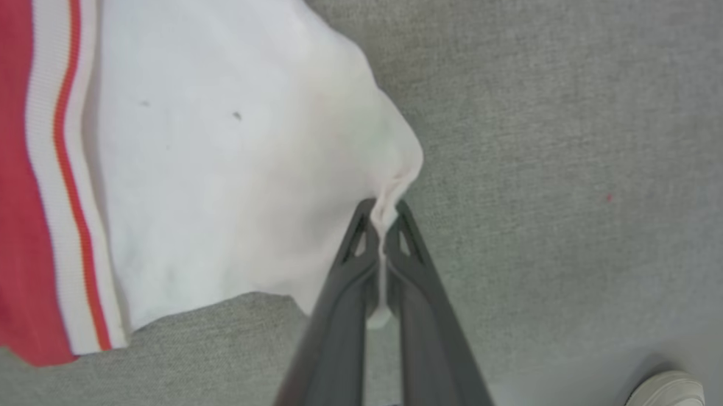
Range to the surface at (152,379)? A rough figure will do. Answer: Around 14 cm.
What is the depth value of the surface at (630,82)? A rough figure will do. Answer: Around 12 cm.
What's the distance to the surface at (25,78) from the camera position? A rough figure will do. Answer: Around 11 cm.
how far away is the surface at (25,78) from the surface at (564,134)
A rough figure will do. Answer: Around 17 cm.
